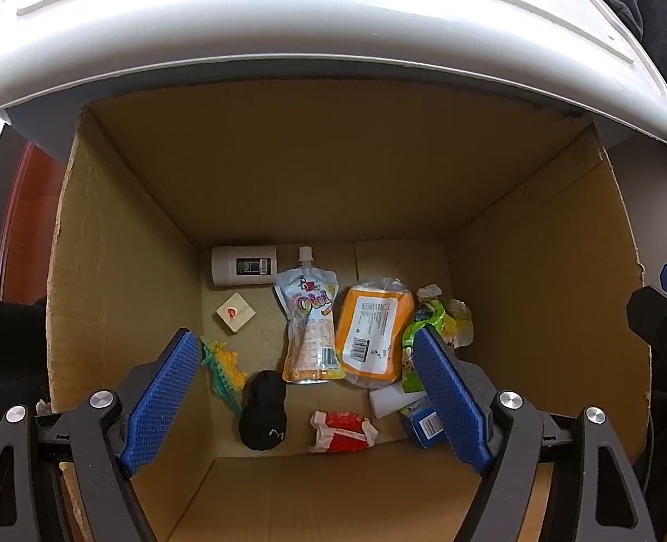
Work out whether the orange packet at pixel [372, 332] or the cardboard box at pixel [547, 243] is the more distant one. My answer is the orange packet.
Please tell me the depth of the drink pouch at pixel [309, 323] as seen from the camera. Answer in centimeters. That's 37.9 centimeters.
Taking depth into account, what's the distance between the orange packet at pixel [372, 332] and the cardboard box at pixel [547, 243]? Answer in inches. Roughly 8.9 inches.
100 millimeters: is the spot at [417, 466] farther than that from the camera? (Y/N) Y.
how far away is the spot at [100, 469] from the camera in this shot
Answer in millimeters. Roughly 46 millimeters from the viewpoint.
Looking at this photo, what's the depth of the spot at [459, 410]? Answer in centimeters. The camera is 7.7 centimeters from the spot at [459, 410].
